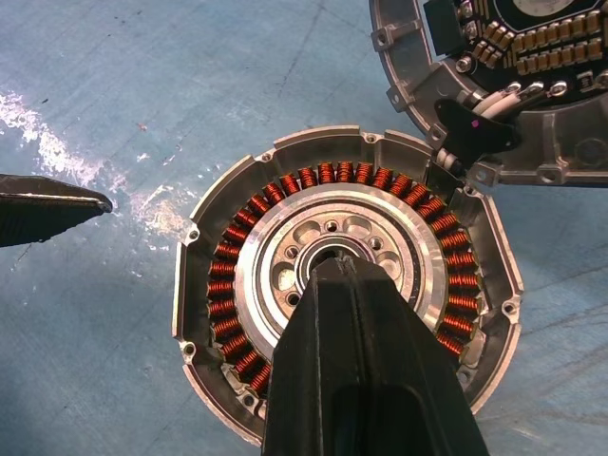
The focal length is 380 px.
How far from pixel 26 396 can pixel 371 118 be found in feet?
0.578

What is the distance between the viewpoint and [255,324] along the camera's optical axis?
0.348 feet

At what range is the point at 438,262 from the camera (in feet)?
0.342

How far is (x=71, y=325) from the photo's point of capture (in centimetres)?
14.6

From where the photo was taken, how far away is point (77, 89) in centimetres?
20.4

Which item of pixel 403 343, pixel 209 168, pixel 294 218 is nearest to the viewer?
pixel 403 343

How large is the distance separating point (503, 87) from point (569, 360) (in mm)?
83

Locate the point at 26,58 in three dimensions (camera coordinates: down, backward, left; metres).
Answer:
(-0.105, -0.223, 0.169)

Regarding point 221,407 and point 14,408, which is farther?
point 14,408

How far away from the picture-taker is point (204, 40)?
0.668 feet

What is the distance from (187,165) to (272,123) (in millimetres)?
43

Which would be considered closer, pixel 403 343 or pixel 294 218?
pixel 403 343

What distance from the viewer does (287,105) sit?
0.174m

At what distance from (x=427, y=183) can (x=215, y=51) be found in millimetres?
142

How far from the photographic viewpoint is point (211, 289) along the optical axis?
0.373 feet

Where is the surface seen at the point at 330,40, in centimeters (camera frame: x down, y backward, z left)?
(-9.6, -18.7, -1.4)

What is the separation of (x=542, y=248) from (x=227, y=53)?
0.172m

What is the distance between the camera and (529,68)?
0.280 feet

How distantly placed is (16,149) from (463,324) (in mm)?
225

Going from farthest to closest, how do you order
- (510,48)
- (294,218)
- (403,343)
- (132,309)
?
(132,309), (294,218), (510,48), (403,343)

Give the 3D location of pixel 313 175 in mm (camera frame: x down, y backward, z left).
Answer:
(-18, -126, -4)

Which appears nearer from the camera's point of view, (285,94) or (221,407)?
(221,407)

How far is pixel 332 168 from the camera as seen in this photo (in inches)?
5.01
